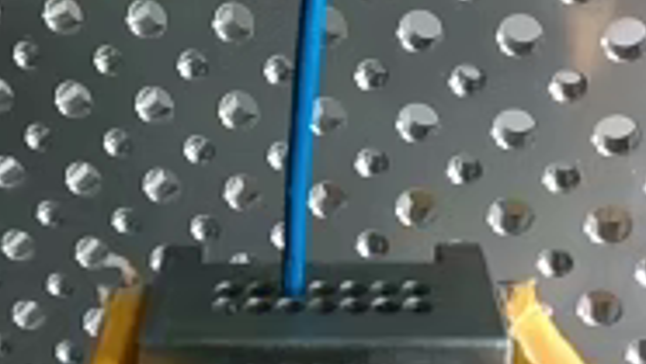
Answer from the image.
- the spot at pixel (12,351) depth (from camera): 11in
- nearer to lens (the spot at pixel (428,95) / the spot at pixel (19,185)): the spot at pixel (428,95)
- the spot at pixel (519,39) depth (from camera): 8in
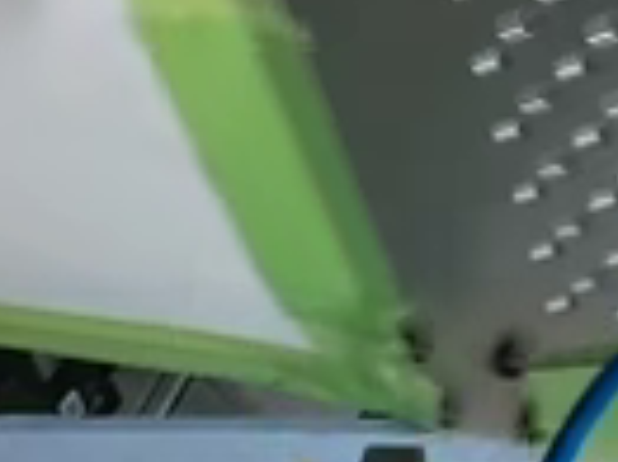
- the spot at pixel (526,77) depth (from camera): 13in
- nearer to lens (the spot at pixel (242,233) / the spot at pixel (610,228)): the spot at pixel (610,228)
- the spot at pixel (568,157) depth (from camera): 13in
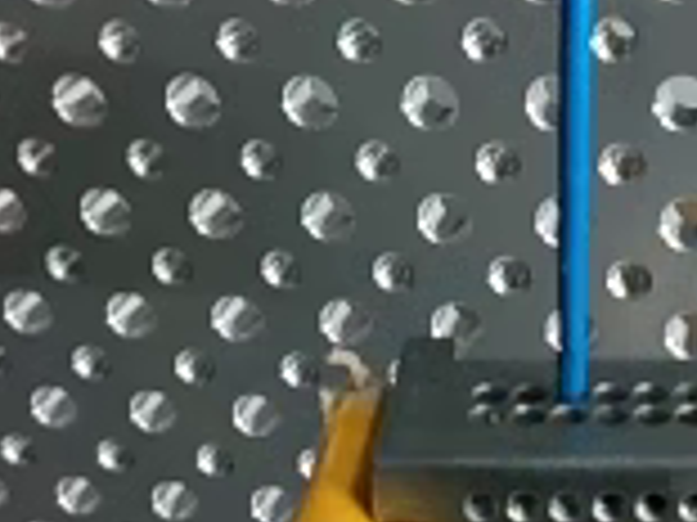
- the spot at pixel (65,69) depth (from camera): 9in
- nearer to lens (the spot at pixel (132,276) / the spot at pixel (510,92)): the spot at pixel (510,92)
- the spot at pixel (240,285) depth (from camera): 9in
